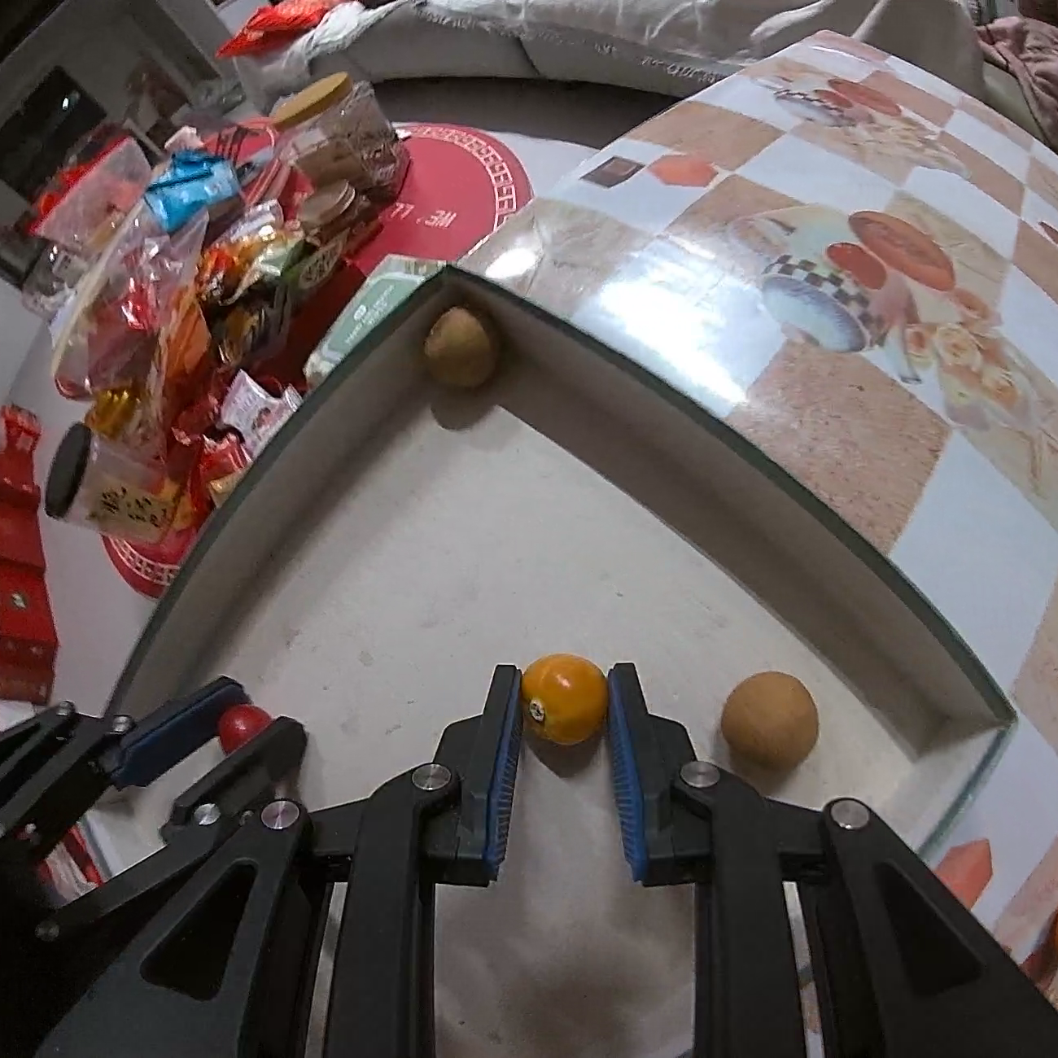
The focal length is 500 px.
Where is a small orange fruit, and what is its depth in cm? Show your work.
Location: (564, 698)
Edge pixels: (564, 653), (564, 746)
Size in the image = 746 - 653 = 93 px
Actual size ~ 2.2 cm
Depth = focal length * actual size / size in the image = 500 * 2.2 / 93 = 11.8 cm
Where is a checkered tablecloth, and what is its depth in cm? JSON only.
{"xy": [859, 343], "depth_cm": 14.1}
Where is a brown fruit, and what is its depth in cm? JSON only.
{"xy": [770, 721], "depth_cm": 10.3}
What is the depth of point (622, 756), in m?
0.090
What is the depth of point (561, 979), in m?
0.111
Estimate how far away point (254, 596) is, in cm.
15.9
